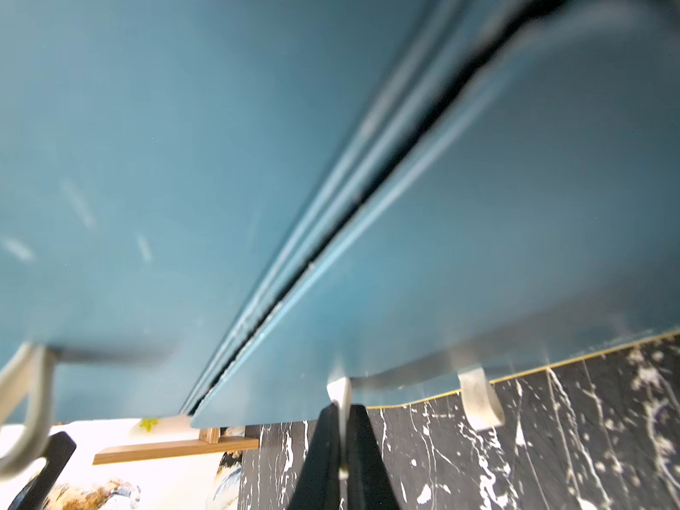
What depth would a depth sensor at the camera report for point column 153, row 114?
3.4cm
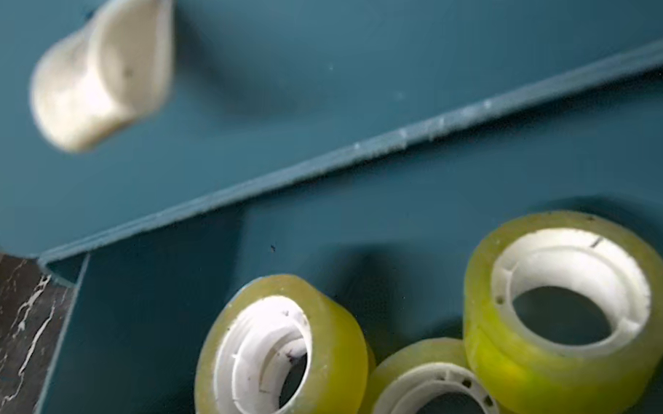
What depth would a depth sensor at the camera report for point column 217, row 161?
11.2cm
